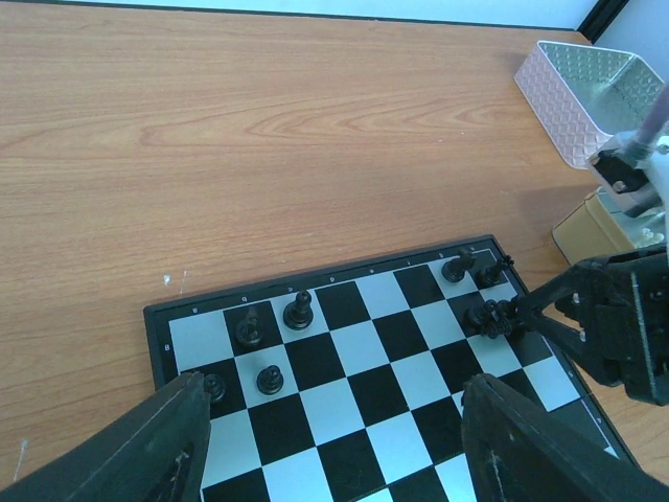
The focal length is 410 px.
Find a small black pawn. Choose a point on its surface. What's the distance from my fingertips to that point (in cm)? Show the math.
Where the fingertips would meet: at (336, 401), depth ≈ 9.5 cm
Small black pawn: at (298, 314), depth ≈ 25.8 cm
Forward = object depth − fingertip depth = 25.8 − 9.5 = 16.3 cm
Right of the fingertips ≈ -2.2 cm
Down from the fingertips ≈ 0.4 cm
Straight-line distance = √(forward² + right² + down²) = √(16.3² + (-2.2)² + 0.4²) = 16.5 cm
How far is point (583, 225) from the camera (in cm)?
36.0
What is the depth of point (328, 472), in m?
0.224
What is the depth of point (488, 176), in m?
0.420
